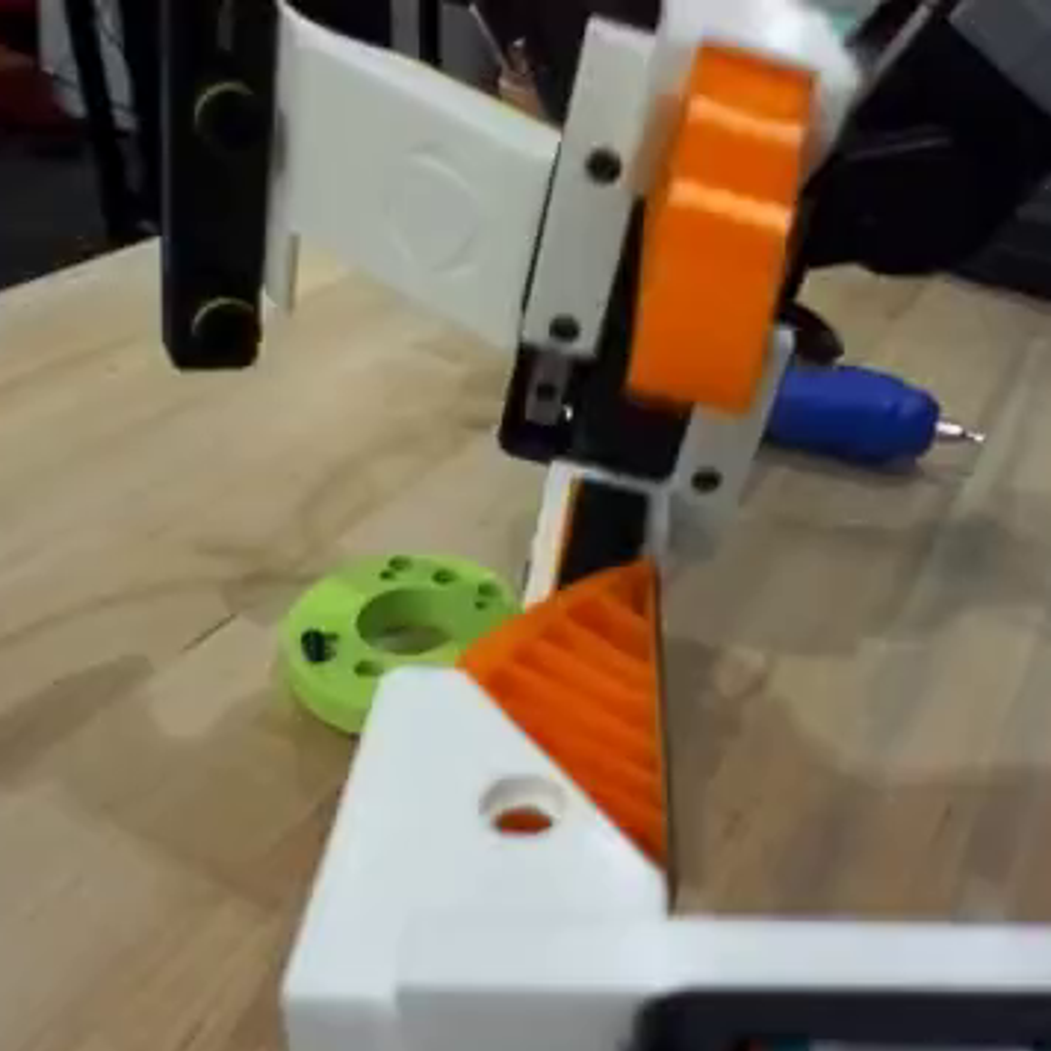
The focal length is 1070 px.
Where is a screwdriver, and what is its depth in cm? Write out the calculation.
Position in the image: (845, 417)
Edge pixels: (857, 461), (876, 371)
Size in the image = √((876 - 857)² + (461 - 371)²) = 92 px
True size ≈ 4.7 cm
Distance from the camera = focal length × true size / size in the image = 1070 × 4.7 / 92 = 54.7 cm
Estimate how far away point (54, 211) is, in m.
2.315
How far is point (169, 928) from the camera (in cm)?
31.1
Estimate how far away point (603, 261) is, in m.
0.255
